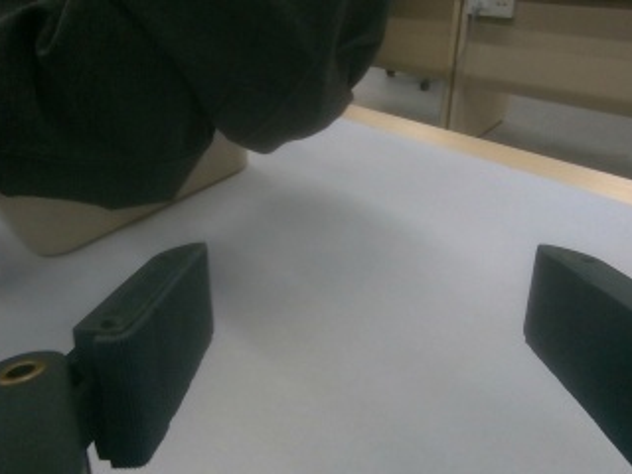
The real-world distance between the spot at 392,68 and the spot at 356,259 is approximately 1793 mm.
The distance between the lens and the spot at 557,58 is 1467 mm.
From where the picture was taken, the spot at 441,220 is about 408 mm away.
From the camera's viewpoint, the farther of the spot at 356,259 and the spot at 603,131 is the spot at 603,131.
